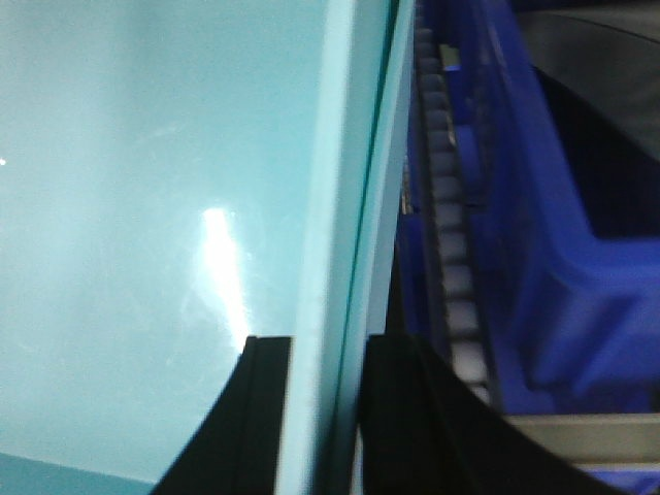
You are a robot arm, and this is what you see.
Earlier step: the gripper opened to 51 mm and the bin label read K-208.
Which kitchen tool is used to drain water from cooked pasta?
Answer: A colander
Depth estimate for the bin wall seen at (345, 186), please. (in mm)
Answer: 100 mm.
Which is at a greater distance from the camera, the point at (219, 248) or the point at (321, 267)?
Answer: The point at (219, 248).
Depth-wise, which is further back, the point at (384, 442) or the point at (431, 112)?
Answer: The point at (431, 112).
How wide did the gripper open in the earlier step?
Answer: 51 mm
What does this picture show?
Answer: A close-up of a pale teal plastic wall with a dark gripper at its edge, and blue plastic and a strip of rollers to the right.
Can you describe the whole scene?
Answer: A smooth, pale teal plastic surface with a bright shiny reflection fills the left side, and its rounded edge runs down the middle. Two dark gripper fingers sit on either side of that edge at the bottom. On the right, out of focus, are a blue bin, a line of grey rollers and a metal strip.
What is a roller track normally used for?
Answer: Sliding boxes or bins along
